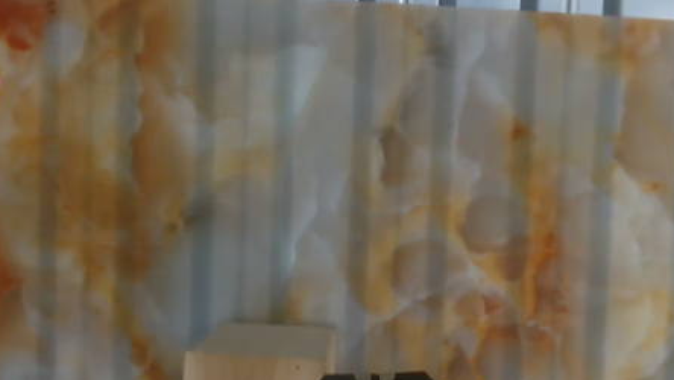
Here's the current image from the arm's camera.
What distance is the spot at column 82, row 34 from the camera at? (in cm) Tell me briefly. The spot at column 82, row 34 sits about 36 cm away.
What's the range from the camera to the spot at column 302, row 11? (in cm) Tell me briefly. Around 35 cm.
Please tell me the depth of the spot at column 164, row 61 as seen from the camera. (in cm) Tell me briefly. It's roughly 36 cm from the lens.
